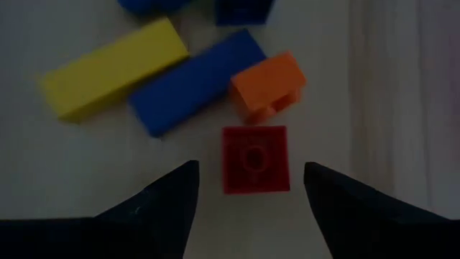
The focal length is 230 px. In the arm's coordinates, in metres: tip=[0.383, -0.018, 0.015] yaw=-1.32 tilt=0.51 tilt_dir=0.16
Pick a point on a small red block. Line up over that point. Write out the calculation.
Small red block: at (255, 158)
Where the gripper would land: (254, 170)
Offset right in the picture ≈ 0.001 m
Offset up in the picture ≈ 0.005 m
Picture right, in the arm's axes = (cos(yaw), sin(yaw)) = (cos(-1.32), sin(-1.32)) = (0.248, -0.969)
Picture up, in the arm's axes = (-sin(yaw), cos(yaw)) = (0.969, 0.248)
Move = offset right · picture right + offset up · picture up = 0.001 · (0.248, -0.969) + 0.005 · (0.969, 0.248) = (0.005, 0.000) m
Goal = tip + move = (0.383, -0.018) + (0.005, 0.000) = (0.388, -0.018) m
Length of the move = √(0.005² + 0.000²) = 0.005 m
Lined up already (within 0.02 m)? 0.005 < 0.02, so yes
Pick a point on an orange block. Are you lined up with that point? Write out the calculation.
Orange block: at (269, 83)
Where the gripper would land: (254, 170)
Offset right in the picture ≈ 0.007 m
Offset up in the picture ≈ 0.039 m
Picture right, in the arm's axes = (cos(yaw), sin(yaw)) = (cos(-1.32), sin(-1.32)) = (0.248, -0.969)
Picture up, in the arm's axes = (-sin(yaw), cos(yaw)) = (0.969, 0.248)
Move = offset right · picture right + offset up · picture up = 0.007 · (0.248, -0.969) + 0.039 · (0.969, 0.248) = (0.040, 0.003) m
Goal = tip + move = (0.383, -0.018) + (0.040, 0.003) = (0.423, -0.015) m
Length of the move = √(0.040² + 0.003²) = 0.040 m
Lined up (within 0.02 m)? 0.040 ≥ 0.02, so no
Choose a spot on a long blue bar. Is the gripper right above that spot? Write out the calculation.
Long blue bar: at (195, 80)
Where the gripper would land: (254, 170)
Offset right in the picture ≈ -0.029 m
Offset up in the picture ≈ 0.047 m
Picture right, in the arm's axes = (cos(yaw), sin(yaw)) = (cos(-1.32), sin(-1.32)) = (0.248, -0.969)
Picture up, in the arm's axes = (-sin(yaw), cos(yaw)) = (0.969, 0.248)
Move = offset right · picture right + offset up · picture up = -0.029 · (0.248, -0.969) + 0.047 · (0.969, 0.248) = (0.038, 0.040) m
Goal = tip + move = (0.383, -0.018) + (0.038, 0.040) = (0.421, 0.022) m
Length of the move = √(0.038² + 0.040²) = 0.055 m
Lined up (within 0.02 m)? 0.055 ≥ 0.02, so no
